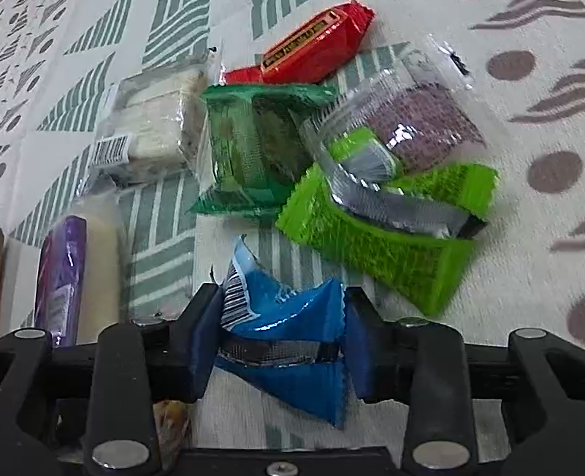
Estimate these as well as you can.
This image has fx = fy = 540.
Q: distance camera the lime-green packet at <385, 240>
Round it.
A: approximately 14 centimeters
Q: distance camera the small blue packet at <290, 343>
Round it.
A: approximately 13 centimeters
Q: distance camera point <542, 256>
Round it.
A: approximately 14 centimeters
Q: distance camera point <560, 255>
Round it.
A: approximately 13 centimeters
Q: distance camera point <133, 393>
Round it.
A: approximately 7 centimeters
